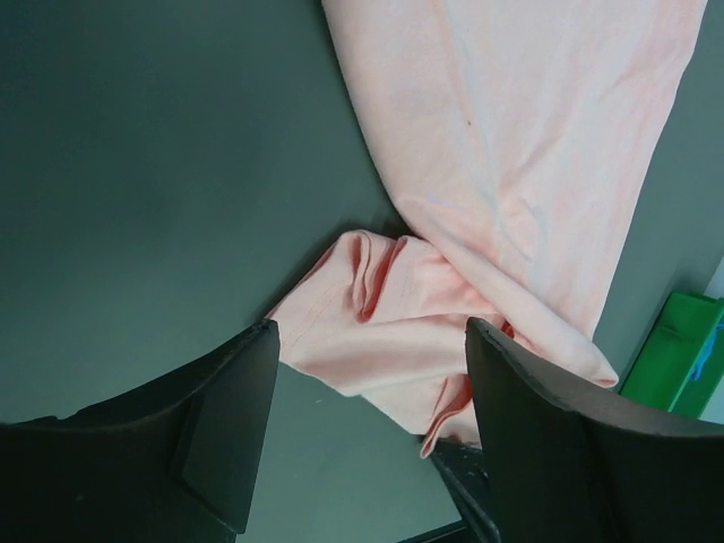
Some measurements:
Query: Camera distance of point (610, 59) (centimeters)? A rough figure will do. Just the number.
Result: 29
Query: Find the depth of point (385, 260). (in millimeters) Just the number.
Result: 229
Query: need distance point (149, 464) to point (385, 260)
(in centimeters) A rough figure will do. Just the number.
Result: 17
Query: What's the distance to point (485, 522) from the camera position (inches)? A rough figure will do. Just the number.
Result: 12
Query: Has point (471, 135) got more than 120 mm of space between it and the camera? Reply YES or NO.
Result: YES
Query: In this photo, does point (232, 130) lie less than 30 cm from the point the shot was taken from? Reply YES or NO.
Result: YES
